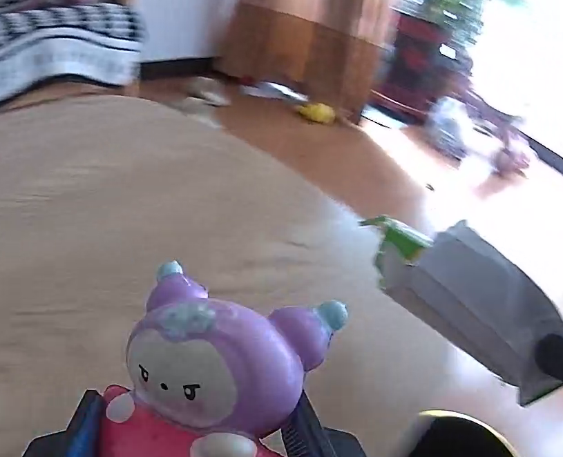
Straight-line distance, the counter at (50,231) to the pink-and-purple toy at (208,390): 0.236 meters.
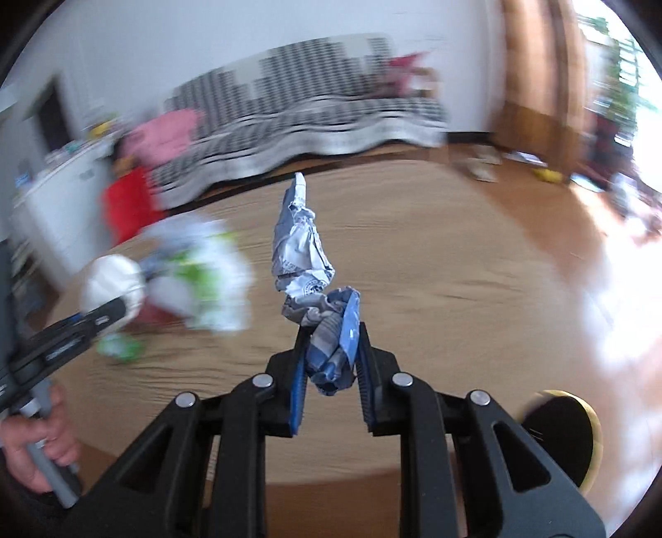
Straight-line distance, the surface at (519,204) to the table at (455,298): 1.213 meters.
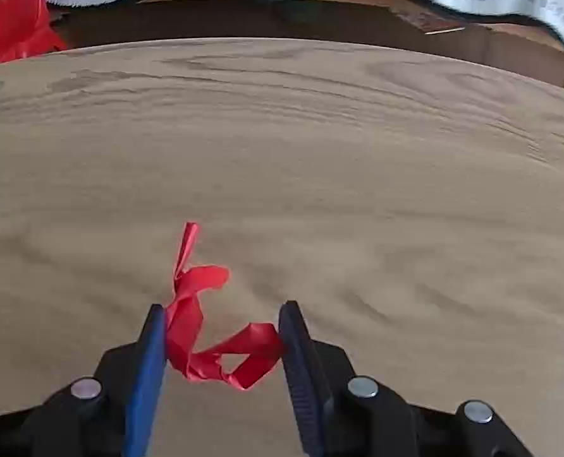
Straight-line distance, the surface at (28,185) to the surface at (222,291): 0.139 meters.
